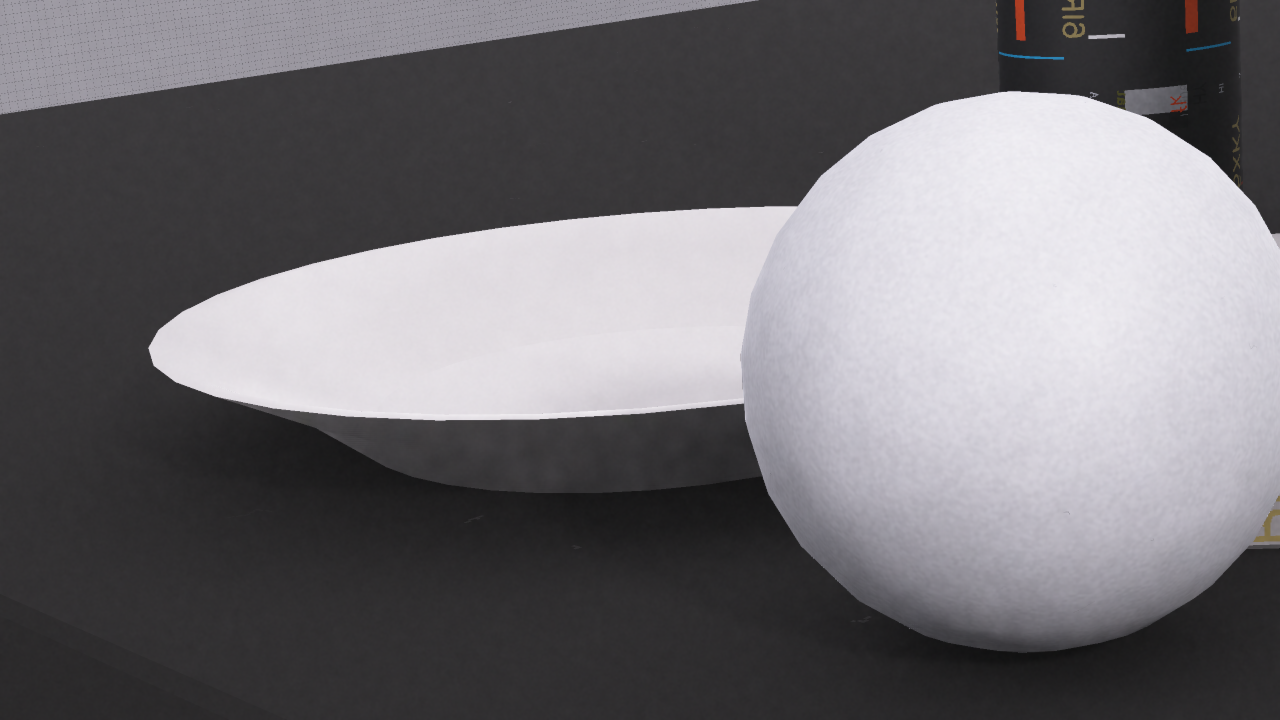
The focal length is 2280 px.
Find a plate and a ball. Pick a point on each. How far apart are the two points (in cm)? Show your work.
Plate: at (507, 351), depth ≈ 44.1 cm
Ball: at (1020, 372), depth ≈ 24.0 cm
Offset in the image plane ≈ 6.6 cm
Depth offset = 44.1 - 24.0 = 20.1 cm
Straight-line distance = √(offset in the image plane² + depth offset²) = √(6.6² + 20.1²) = 21.2 cm
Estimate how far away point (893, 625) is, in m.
0.288
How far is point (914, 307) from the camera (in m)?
0.245
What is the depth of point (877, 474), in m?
0.248
